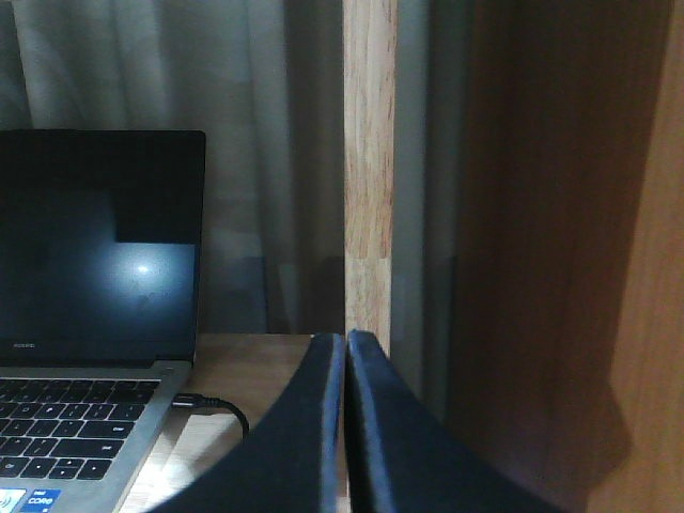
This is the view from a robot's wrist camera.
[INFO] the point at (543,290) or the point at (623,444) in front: point at (623,444)
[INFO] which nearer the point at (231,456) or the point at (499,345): point at (231,456)
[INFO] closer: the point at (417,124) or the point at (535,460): point at (535,460)
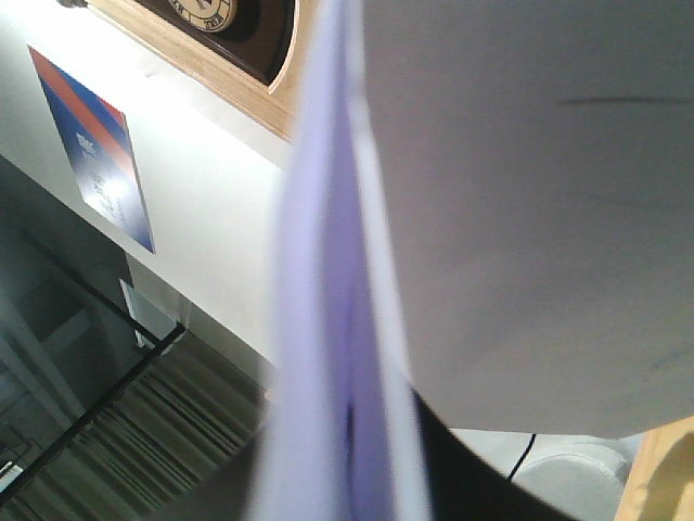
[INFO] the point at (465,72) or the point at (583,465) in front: point at (465,72)
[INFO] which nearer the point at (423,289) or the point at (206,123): point at (423,289)
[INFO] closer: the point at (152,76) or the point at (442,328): point at (442,328)
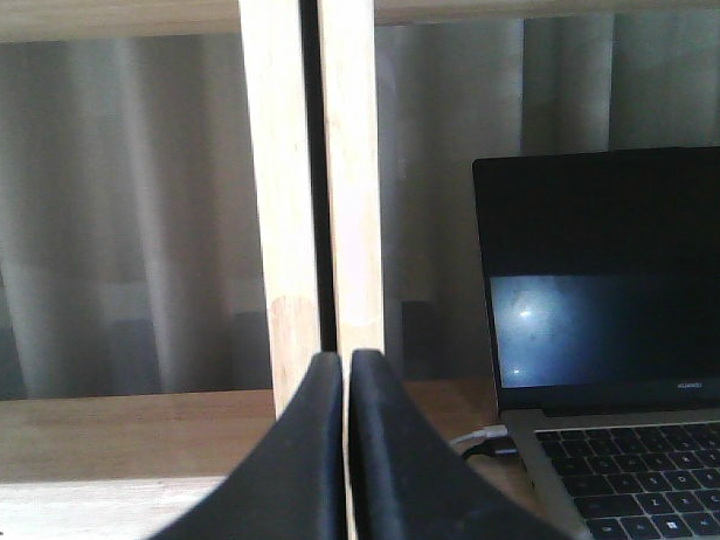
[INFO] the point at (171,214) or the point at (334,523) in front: point at (334,523)
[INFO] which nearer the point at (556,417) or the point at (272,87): point at (272,87)
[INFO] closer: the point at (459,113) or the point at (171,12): point at (171,12)
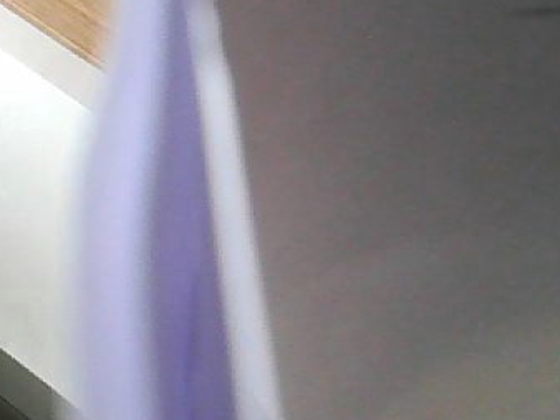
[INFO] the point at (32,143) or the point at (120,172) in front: point at (120,172)
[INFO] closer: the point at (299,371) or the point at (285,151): point at (285,151)
